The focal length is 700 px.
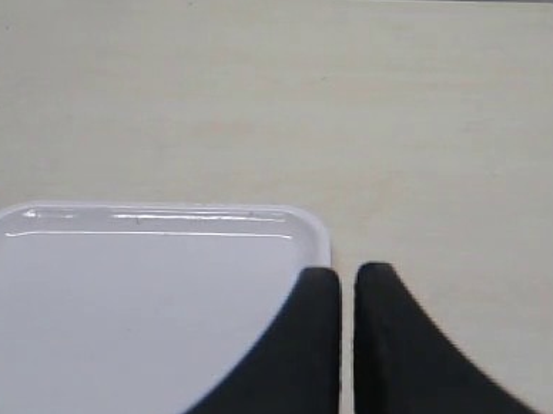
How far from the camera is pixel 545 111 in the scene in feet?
1.696

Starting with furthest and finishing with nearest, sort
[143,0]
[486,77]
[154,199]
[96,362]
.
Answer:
[143,0], [486,77], [154,199], [96,362]

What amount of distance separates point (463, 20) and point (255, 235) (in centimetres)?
35.5

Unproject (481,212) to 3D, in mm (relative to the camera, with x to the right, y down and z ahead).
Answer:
(126, 4, 428)

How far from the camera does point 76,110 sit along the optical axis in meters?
0.530

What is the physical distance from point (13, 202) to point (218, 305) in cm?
15.5

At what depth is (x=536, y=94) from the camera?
1.764 ft

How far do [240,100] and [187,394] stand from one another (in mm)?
258

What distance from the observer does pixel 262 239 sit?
418 millimetres

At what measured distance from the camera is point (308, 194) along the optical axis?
1.460 feet

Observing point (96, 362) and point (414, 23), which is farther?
point (414, 23)

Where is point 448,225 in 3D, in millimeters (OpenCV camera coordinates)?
(103, 11, 419)

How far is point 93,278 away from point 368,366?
1.068ft

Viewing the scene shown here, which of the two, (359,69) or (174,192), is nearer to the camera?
(174,192)

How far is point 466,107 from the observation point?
1.722 feet

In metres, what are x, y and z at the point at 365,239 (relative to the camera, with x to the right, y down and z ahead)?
(0.052, 0.019, 0.411)

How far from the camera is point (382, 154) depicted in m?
0.478

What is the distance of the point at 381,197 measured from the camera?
0.441m

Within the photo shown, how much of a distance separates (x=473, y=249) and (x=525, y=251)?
0.096ft

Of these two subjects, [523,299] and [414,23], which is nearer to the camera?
[523,299]

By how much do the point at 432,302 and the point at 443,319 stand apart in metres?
0.012

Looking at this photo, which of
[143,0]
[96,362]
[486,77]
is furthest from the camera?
[143,0]

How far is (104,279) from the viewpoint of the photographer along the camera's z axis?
0.400m
